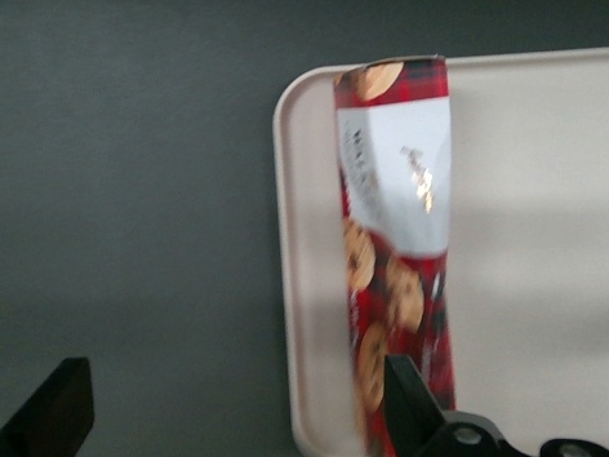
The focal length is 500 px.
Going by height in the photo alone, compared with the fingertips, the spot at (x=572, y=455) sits lower.
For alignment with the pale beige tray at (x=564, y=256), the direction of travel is right.
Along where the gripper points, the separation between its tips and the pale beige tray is 163 mm.
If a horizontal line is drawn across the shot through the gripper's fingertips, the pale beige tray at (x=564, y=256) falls above it.
